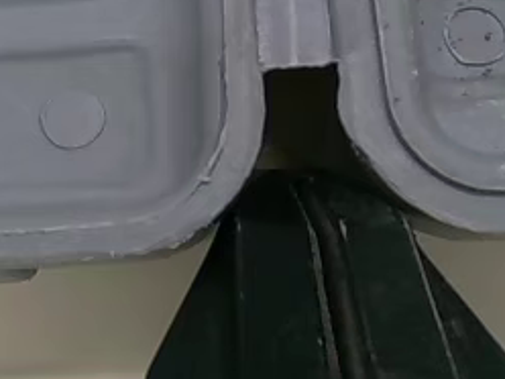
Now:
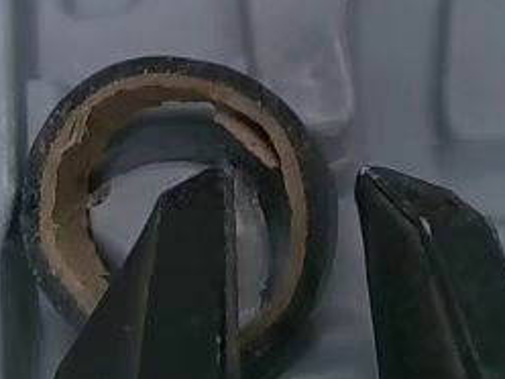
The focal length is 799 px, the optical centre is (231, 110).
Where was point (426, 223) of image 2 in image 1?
on the gripper
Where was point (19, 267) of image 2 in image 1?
out of view
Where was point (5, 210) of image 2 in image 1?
out of view
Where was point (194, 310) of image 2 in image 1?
on the gripper
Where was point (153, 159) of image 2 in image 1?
out of view
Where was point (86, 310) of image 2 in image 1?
out of view
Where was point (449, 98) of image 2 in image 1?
out of view
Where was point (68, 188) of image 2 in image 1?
out of view
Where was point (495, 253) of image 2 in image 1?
on the gripper
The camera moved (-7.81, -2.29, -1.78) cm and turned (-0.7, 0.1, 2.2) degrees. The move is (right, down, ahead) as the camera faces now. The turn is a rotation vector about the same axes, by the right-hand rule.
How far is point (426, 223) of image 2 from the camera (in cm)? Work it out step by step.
Same point in image 1: it moves with the camera, so can't triangulate
Depth: about 7.8 cm
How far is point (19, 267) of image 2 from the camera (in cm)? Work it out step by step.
Same point in image 1: out of view, so can't triangulate
Depth: about 11.0 cm
